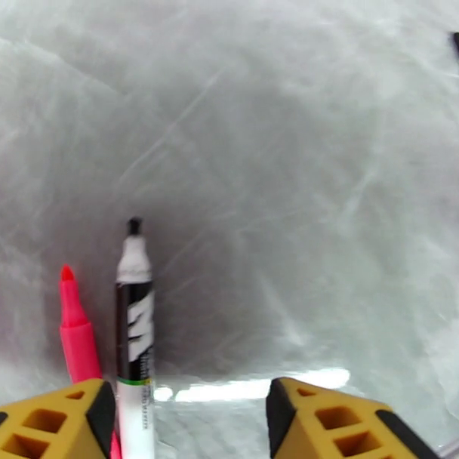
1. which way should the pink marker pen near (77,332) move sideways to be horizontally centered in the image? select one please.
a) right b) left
a) right
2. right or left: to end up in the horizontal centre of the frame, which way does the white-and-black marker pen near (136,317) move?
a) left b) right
b) right
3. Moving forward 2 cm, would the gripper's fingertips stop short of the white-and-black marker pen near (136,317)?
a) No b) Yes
b) Yes
